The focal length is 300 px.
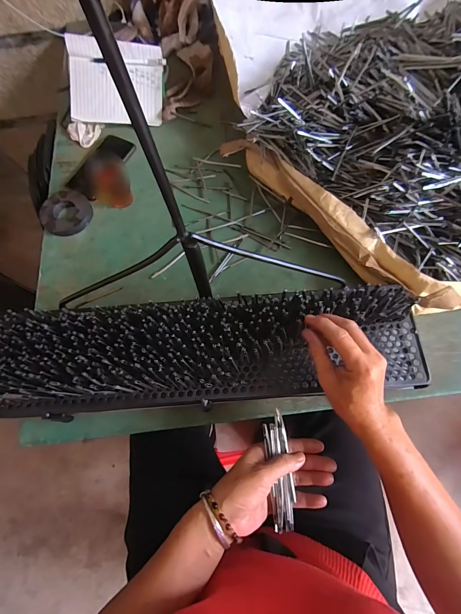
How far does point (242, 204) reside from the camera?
0.60m

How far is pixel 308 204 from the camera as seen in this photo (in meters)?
0.52

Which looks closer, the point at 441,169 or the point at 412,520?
the point at 412,520

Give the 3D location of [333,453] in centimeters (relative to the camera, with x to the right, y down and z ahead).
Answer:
(16.8, 23.9, 48.5)

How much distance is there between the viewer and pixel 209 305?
0.39 meters

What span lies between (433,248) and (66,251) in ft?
2.13

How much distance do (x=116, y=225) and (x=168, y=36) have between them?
1.749 feet

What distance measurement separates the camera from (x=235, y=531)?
0.31 metres

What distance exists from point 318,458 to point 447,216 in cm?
42.4

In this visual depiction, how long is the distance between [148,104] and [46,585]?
1.38 meters

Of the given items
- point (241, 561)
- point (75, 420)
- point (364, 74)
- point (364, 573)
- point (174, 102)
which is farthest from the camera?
point (174, 102)

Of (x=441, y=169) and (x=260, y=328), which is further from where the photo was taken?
(x=441, y=169)

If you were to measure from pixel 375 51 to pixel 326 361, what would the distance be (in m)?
0.57

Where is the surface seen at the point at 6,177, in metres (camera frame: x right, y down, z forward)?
(-0.951, -0.551, 1.263)

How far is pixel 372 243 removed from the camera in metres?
0.49

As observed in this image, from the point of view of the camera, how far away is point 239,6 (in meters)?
0.69

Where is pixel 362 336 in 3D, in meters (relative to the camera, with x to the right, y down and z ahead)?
(0.141, 0.032, 0.317)

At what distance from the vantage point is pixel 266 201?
1.947 feet

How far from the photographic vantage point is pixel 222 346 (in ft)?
1.21

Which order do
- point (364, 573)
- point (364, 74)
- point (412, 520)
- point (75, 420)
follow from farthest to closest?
1. point (364, 74)
2. point (75, 420)
3. point (364, 573)
4. point (412, 520)

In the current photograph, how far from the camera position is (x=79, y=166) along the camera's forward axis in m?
0.66

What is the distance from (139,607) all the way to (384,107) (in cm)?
74.1
